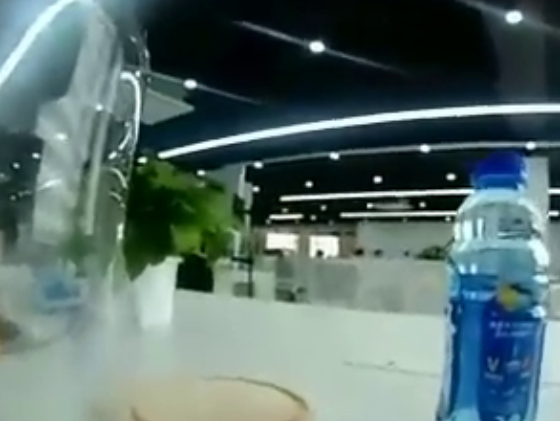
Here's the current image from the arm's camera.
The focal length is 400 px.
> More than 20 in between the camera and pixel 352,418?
no
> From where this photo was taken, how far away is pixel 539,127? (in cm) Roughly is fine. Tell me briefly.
The camera is separated from pixel 539,127 by 384 cm.
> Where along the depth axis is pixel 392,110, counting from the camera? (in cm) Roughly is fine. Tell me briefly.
The estimated depth of pixel 392,110 from the camera is 404 cm.
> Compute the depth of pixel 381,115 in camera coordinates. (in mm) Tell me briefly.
Pixel 381,115 appears at a camera distance of 4064 mm.
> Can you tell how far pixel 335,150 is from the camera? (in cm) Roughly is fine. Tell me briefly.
The depth of pixel 335,150 is 491 cm.
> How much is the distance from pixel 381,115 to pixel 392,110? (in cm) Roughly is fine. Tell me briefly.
A straight line from pixel 381,115 to pixel 392,110 would be 14 cm long.
